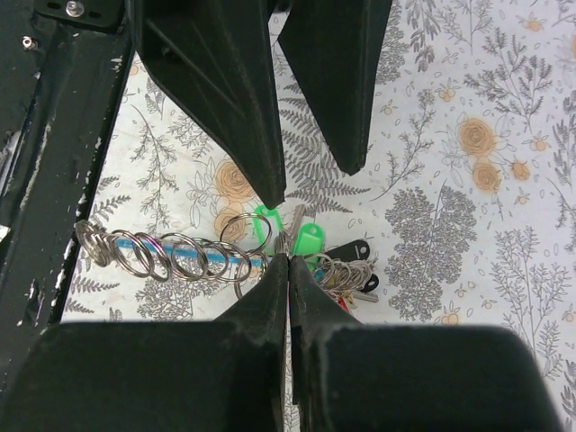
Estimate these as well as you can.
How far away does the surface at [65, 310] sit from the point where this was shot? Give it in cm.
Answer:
about 27.3 centimeters
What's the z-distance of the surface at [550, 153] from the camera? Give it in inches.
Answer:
about 13.9 inches
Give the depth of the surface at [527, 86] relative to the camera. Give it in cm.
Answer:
about 36.4 centimeters
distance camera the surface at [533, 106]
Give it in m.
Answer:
about 0.360 meters
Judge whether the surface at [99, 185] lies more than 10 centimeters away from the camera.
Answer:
yes
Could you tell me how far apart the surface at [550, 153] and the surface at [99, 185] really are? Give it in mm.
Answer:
about 429 millimeters
